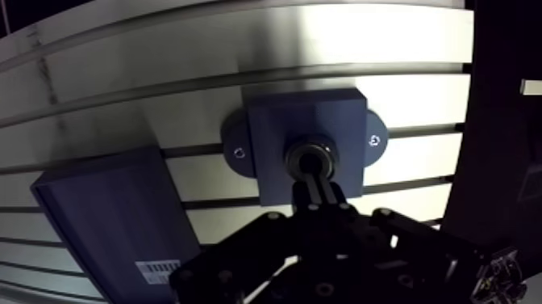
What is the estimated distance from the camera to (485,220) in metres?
1.510

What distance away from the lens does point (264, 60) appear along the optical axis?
0.640 ft

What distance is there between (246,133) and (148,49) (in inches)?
3.50

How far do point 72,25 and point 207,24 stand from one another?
4.06 inches

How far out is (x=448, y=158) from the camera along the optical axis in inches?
8.97

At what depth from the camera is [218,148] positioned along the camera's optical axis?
0.766 feet

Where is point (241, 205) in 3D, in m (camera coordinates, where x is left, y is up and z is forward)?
(0.015, -0.042, 0.253)

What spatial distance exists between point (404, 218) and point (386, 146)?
0.322 ft

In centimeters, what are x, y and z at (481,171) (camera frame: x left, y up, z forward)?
(-118.4, -8.5, 134.3)

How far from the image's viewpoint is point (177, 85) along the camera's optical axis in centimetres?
21.0

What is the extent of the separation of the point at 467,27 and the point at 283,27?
0.139 m

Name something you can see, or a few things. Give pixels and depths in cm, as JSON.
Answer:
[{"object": "blue-grey square plastic housing", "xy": [270, 121], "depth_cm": 18.9}, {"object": "slotted aluminium desk", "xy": [202, 48], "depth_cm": 19.2}, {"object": "small round metal bearing", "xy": [310, 144], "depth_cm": 18.7}]

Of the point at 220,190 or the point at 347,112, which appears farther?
the point at 220,190

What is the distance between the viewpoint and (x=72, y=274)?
314 mm

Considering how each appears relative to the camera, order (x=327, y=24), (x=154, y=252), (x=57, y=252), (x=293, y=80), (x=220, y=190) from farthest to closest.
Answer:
(x=57, y=252)
(x=154, y=252)
(x=220, y=190)
(x=293, y=80)
(x=327, y=24)

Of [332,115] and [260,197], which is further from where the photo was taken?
[260,197]

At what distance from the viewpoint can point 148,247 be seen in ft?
0.885

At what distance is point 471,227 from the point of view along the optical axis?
153.2cm
